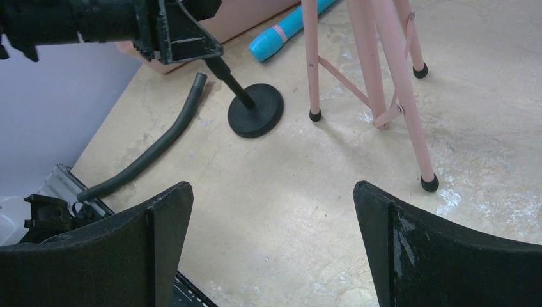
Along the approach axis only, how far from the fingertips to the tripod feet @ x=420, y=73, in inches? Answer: 10.7 inches
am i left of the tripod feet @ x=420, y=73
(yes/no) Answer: yes
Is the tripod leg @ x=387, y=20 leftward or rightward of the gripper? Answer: right
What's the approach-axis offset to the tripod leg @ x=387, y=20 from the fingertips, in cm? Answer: 11.3 centimetres
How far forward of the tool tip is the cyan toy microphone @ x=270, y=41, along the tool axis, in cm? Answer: 41.5 centimetres
